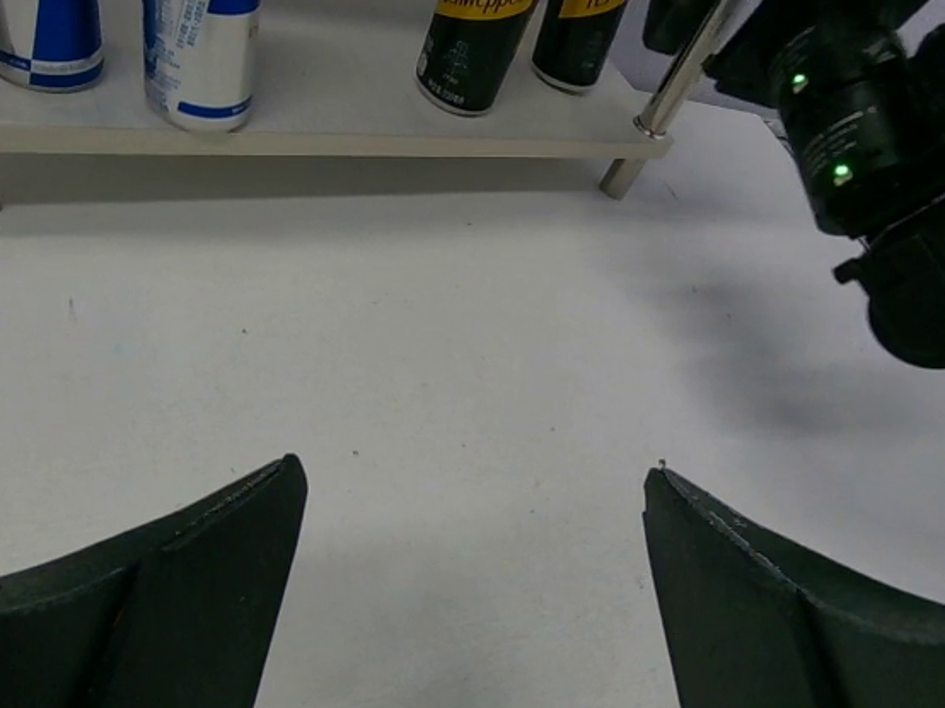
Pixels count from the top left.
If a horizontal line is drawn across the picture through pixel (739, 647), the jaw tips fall above it.
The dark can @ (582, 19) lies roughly 0.446 metres from the fingertips.
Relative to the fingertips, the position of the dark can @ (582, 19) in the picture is higher.
